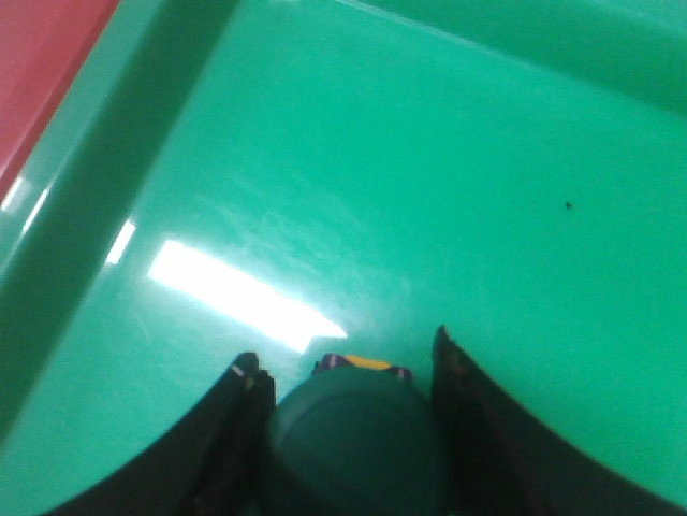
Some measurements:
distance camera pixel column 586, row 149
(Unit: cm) 19.7 cm
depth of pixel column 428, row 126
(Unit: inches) 7.9 in
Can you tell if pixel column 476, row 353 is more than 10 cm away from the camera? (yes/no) Yes
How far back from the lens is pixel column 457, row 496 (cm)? 6.4 cm
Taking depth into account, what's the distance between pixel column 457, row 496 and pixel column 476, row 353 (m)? 0.123 m
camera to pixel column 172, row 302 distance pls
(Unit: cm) 18.7 cm
